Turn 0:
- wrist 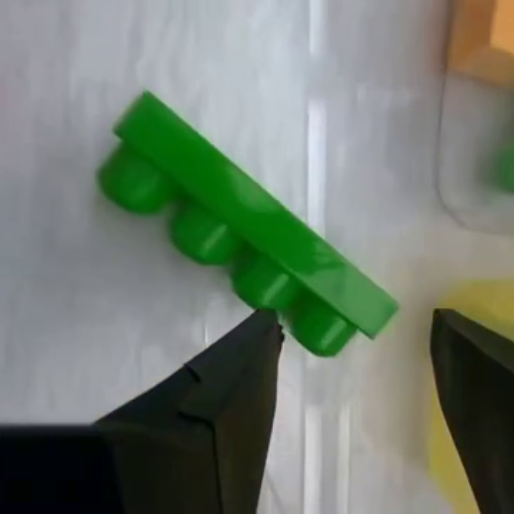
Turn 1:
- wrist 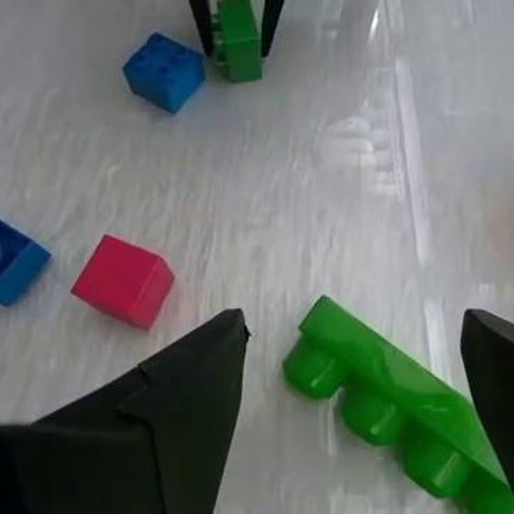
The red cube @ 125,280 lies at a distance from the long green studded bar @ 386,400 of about 12.2cm.
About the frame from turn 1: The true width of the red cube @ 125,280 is 3.8cm.
